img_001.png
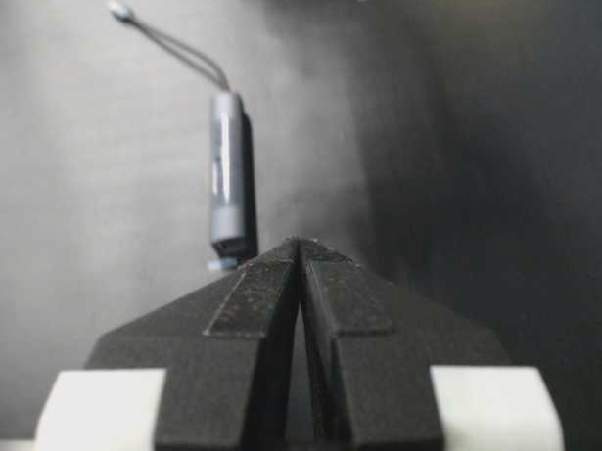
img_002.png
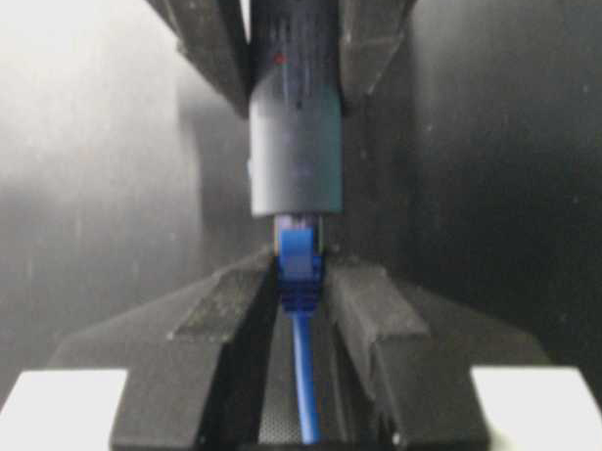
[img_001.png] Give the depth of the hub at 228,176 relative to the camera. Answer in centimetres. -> Roughly 39.1 centimeters
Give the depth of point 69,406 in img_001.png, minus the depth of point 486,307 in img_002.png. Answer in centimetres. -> -10.9 centimeters
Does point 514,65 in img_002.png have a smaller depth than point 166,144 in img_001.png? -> Yes
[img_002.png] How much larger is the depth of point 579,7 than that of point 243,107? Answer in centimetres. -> Roughly 3.4 centimeters
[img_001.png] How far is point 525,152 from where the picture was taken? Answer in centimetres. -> Roughly 41.0 centimeters
